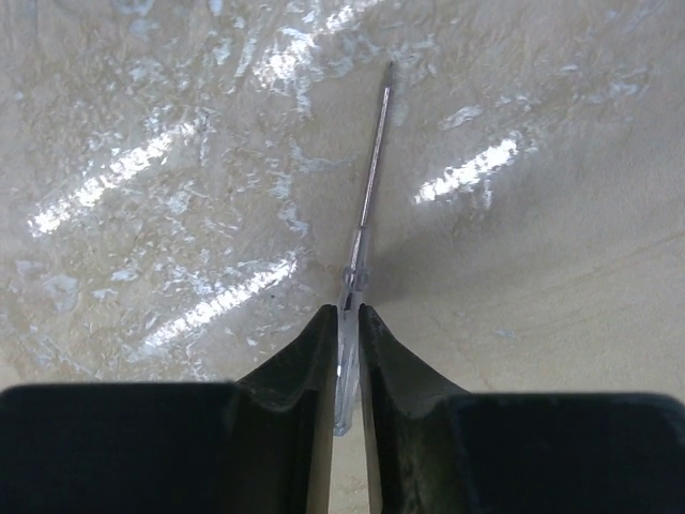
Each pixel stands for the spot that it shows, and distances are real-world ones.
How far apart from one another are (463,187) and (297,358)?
0.082 m

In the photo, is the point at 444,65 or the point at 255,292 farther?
the point at 255,292

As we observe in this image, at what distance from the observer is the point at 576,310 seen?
6.22 inches

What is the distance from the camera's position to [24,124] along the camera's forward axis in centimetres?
13.4

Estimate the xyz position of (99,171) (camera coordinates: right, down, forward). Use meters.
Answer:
(-0.085, -0.031, 0.140)

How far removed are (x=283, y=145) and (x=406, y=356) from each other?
79mm

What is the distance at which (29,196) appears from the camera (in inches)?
5.66

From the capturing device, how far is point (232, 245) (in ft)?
0.491

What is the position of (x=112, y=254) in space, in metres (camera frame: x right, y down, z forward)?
(-0.087, -0.003, 0.152)

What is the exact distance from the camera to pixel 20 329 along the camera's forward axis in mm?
166

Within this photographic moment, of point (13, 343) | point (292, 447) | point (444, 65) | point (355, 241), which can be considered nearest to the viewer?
point (292, 447)

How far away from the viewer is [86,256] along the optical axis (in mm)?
153

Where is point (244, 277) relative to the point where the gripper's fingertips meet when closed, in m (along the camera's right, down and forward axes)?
(-0.038, -0.013, 0.006)

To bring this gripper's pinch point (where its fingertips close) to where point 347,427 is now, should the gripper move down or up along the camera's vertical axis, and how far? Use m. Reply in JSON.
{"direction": "down", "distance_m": 0.054}

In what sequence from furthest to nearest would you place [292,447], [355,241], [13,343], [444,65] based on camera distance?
[13,343], [355,241], [444,65], [292,447]

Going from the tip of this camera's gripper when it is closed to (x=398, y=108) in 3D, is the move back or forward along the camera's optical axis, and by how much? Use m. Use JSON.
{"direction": "back", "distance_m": 0.019}

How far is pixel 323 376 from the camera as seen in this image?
0.310 feet

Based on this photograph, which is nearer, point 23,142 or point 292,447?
point 292,447

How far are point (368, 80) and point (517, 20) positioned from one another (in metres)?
0.046

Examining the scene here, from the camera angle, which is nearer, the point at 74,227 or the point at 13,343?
the point at 74,227

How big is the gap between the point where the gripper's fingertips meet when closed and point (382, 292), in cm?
1.7

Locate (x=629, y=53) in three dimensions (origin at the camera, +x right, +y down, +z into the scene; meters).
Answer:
(0.082, -0.062, 0.123)

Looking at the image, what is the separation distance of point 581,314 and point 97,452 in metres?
0.166

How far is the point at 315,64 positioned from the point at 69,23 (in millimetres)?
73

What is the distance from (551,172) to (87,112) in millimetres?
151

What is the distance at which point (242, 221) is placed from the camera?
146mm

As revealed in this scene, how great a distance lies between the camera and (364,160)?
13.7 cm
